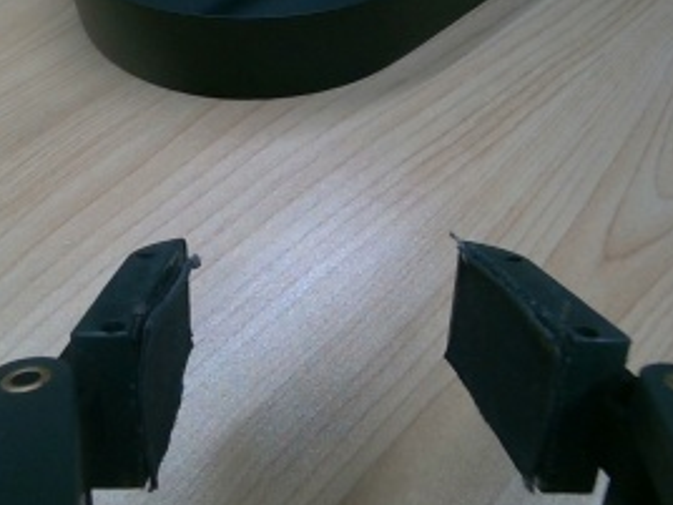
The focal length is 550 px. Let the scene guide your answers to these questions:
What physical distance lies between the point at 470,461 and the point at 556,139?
10.7 centimetres

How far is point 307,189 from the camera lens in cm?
16.3

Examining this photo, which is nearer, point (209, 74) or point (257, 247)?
point (257, 247)

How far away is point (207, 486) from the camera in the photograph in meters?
0.114

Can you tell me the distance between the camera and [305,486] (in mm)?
116

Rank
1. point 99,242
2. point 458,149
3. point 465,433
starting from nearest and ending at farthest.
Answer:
point 465,433
point 99,242
point 458,149

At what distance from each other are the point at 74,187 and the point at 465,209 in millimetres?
117

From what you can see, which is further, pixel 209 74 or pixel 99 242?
pixel 209 74

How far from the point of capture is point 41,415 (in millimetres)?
58

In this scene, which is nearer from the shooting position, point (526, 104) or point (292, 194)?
point (292, 194)

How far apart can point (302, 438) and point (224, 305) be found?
0.039 m

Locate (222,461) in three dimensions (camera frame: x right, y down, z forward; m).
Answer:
(-0.025, 0.046, 0.117)

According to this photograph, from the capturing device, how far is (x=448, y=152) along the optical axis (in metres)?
0.175

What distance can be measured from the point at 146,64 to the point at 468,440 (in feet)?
0.499

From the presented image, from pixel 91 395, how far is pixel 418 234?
10.6 centimetres

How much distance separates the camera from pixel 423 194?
16.4 cm

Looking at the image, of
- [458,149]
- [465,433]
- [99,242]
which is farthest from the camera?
[458,149]

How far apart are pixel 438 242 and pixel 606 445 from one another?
0.282 feet

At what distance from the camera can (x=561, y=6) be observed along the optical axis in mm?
223

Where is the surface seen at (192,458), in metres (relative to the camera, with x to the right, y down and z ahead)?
(-0.032, 0.046, 0.117)

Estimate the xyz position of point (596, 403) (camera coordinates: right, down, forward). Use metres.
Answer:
(0.033, 0.019, 0.074)

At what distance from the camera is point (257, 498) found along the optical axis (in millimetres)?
114

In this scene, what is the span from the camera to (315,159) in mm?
170
